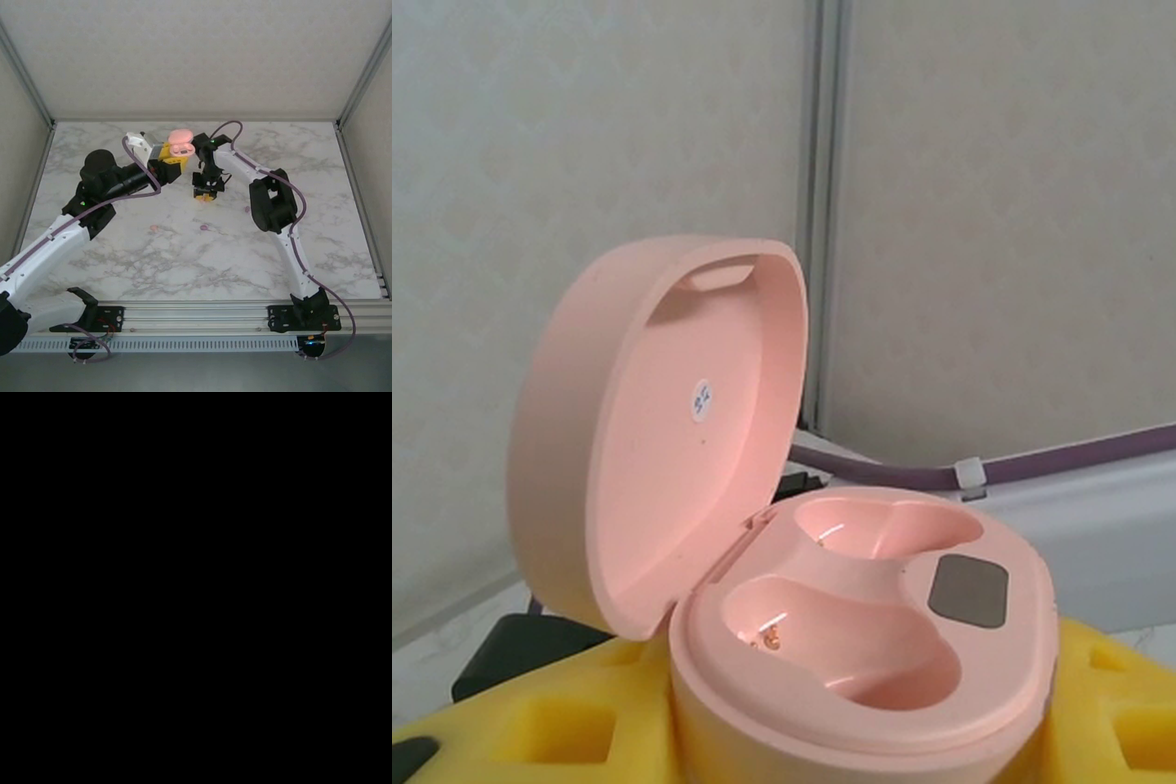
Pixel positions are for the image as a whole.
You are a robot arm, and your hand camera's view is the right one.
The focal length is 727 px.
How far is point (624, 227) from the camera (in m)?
0.623
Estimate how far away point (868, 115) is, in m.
0.765
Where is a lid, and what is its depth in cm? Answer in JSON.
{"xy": [666, 467], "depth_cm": 8.8}
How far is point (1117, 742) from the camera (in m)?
0.063
